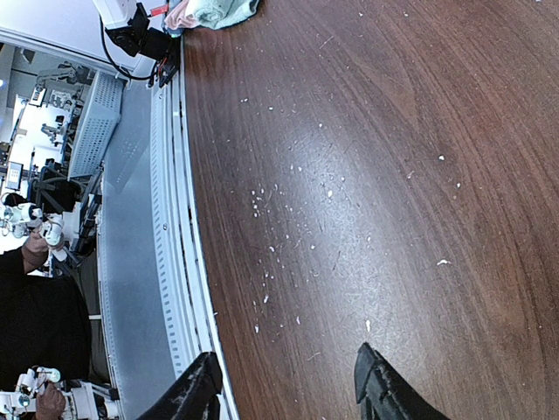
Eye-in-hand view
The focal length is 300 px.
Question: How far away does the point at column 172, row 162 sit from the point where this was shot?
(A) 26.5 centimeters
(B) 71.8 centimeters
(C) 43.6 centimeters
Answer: C

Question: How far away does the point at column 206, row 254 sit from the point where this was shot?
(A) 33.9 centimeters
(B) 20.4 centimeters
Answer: A

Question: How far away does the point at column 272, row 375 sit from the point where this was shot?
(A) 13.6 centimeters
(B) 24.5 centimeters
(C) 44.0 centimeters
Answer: B

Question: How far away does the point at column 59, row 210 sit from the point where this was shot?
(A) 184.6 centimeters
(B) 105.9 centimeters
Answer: A

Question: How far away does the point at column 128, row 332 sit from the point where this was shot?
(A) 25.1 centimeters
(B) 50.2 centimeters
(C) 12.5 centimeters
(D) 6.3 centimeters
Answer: B

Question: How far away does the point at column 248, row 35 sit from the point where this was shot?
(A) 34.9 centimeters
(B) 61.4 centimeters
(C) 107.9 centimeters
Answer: A

